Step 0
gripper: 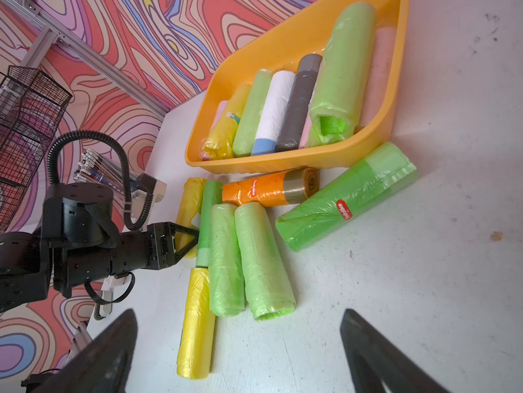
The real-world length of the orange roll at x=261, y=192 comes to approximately 15.4 cm.
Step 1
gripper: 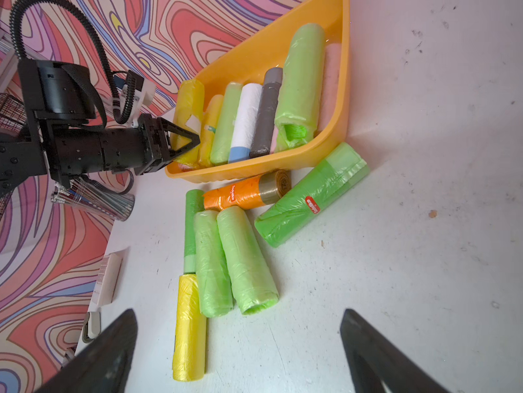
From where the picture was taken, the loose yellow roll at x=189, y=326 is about 32.8 cm away.
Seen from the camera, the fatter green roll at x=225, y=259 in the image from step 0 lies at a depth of 30.7 cm.
